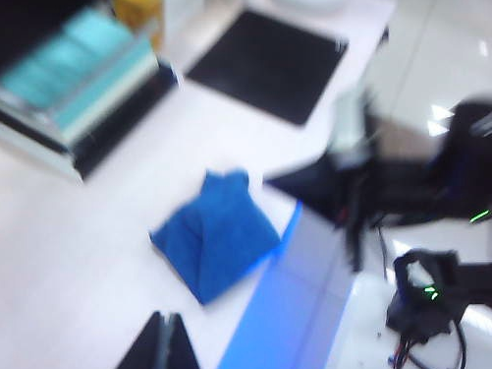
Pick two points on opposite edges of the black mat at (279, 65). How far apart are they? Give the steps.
Physical span ~ 26.3 cm
Endpoints: (217, 39), (327, 86)
Apparent span = sqrt((327 - 217)**2 + (86 - 39)**2) = 120 px
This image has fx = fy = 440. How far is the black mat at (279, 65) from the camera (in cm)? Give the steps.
Depth = focal length * physical span / apparent span = 440 * 26.3 / 120 = 96.4 cm
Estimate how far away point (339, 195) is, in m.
0.416
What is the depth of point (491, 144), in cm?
34.6
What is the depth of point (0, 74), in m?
0.625
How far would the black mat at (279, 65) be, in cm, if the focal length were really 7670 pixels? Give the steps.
Depth = focal length * physical span / apparent span = 7670 * 26.3 / 120 = 1681.0 cm
